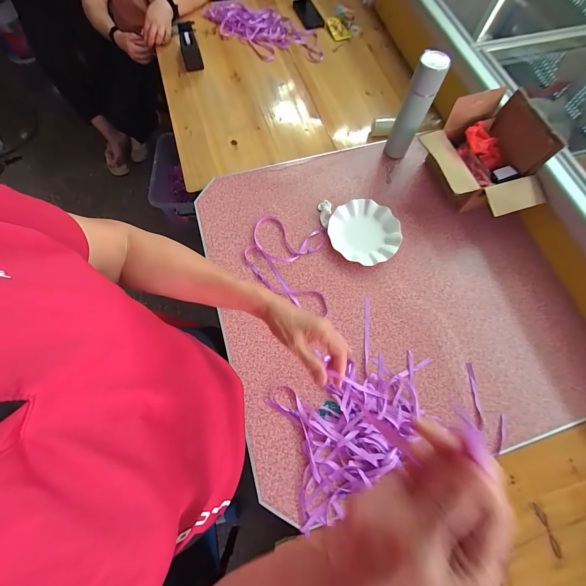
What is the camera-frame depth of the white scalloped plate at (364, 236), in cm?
71.1
